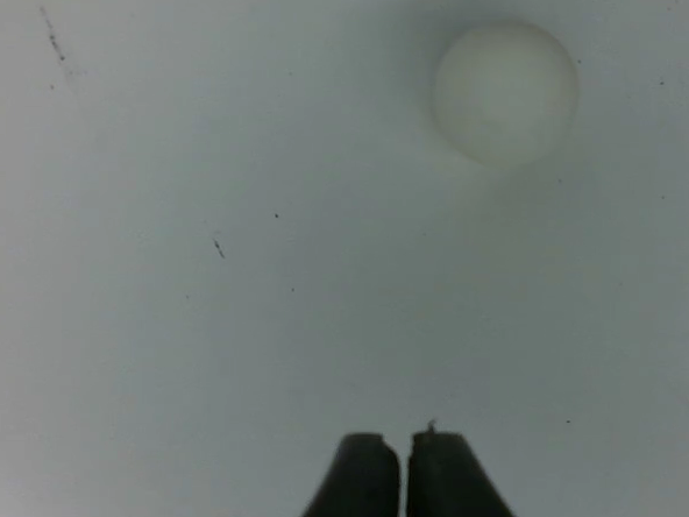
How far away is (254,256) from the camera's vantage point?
292mm

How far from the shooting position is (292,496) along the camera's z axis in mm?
283

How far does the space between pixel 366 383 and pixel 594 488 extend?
2.86 inches

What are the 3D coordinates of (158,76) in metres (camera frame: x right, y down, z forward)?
(-0.052, -0.051, 0.294)

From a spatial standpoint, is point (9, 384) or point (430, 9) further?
point (430, 9)

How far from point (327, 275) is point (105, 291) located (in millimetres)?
60

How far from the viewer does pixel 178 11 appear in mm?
298

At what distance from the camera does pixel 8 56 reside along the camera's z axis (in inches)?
11.33

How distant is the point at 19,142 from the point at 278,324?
8.5 cm

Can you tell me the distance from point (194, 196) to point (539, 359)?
0.108 meters

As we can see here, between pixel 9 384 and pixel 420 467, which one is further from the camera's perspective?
pixel 9 384

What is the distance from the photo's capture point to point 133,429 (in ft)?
0.913

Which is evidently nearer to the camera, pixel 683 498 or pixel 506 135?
pixel 506 135

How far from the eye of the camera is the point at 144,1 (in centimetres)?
29.7

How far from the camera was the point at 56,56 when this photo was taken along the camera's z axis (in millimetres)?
290

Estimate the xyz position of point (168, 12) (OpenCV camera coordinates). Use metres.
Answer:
(-0.050, -0.069, 0.298)

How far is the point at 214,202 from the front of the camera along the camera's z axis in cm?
29.2

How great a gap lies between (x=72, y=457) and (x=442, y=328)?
0.105m

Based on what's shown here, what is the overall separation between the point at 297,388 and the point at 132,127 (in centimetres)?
8.5

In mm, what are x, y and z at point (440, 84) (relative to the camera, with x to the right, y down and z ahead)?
(26, -47, 280)

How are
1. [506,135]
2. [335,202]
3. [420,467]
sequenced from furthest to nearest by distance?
1. [335,202]
2. [506,135]
3. [420,467]

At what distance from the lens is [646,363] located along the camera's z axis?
308 mm

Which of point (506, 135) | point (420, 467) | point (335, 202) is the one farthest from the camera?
point (335, 202)
